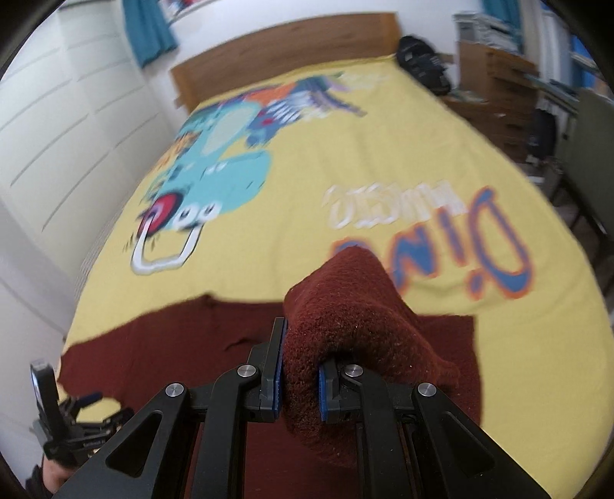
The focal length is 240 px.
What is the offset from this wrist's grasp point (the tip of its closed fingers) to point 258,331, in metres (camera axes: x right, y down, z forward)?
(-0.062, 0.057, 0.182)

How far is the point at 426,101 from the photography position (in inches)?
29.23

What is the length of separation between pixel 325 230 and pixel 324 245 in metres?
0.03

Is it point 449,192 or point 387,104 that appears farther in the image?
point 387,104

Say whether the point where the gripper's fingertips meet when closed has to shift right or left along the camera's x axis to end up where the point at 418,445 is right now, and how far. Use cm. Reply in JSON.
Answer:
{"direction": "right", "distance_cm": 3.4}

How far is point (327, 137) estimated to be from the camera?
25.27 inches

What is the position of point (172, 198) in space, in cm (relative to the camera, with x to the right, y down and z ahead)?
(-41.4, -20.6, 65.6)

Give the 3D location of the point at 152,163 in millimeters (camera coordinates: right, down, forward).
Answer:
(-1068, -711, 1343)

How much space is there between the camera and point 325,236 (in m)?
0.40

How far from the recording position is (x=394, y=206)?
404 millimetres

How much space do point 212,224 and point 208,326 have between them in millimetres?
258

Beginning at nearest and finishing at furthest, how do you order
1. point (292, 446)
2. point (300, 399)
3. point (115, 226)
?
point (300, 399) → point (292, 446) → point (115, 226)

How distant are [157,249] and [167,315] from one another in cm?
24.4

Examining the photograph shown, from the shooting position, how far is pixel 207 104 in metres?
1.22

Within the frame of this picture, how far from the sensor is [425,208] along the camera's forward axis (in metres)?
0.39

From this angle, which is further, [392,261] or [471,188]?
[471,188]

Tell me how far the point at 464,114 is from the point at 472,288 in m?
1.39

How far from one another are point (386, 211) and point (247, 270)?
264 mm

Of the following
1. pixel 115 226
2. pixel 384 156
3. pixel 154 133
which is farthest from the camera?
pixel 154 133

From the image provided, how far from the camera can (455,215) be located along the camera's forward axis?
359mm

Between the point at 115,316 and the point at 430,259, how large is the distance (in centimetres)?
64.9

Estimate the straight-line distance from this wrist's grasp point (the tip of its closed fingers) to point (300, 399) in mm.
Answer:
48

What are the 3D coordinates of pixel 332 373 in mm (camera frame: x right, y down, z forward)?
(10, 39, 77)

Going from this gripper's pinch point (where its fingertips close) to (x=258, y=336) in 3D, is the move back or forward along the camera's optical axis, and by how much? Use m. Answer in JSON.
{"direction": "forward", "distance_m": 0.176}

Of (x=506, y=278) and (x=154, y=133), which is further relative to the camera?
(x=154, y=133)

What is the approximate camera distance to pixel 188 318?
342 millimetres

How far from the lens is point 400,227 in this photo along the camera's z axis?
1.214 feet
